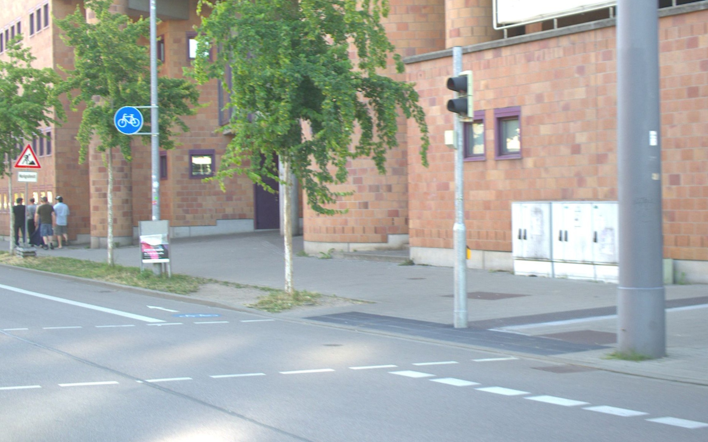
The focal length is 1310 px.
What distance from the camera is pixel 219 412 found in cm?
1060

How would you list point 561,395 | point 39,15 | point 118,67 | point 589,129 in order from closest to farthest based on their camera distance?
point 561,395, point 589,129, point 118,67, point 39,15

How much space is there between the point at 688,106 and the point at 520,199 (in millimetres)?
4877

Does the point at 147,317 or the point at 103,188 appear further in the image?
the point at 103,188

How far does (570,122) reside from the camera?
24.1m

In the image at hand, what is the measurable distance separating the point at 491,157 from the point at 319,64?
7.12 metres

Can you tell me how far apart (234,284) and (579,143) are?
817cm

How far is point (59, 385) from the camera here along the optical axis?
1234 centimetres

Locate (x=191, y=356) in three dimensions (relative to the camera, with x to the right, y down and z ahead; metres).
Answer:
(-1.86, 1.54, 14.96)

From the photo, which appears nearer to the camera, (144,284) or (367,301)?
(367,301)

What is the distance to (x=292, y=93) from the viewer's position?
19.9m

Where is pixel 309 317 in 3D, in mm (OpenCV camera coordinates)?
(-703, 1509, 20576)

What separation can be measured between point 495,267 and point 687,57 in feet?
21.8

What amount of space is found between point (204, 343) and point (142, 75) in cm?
1340

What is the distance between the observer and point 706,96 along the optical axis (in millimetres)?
21053

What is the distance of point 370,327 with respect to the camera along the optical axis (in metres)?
18.3

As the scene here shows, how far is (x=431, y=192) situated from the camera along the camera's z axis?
2844 centimetres

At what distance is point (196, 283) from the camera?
92.2ft

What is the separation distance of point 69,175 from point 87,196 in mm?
936

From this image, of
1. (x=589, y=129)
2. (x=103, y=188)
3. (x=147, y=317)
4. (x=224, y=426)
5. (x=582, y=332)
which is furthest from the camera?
(x=103, y=188)

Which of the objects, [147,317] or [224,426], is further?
[147,317]

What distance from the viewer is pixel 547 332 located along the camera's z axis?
16.6m

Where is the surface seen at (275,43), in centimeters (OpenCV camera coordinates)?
(-122, -276, 2037)
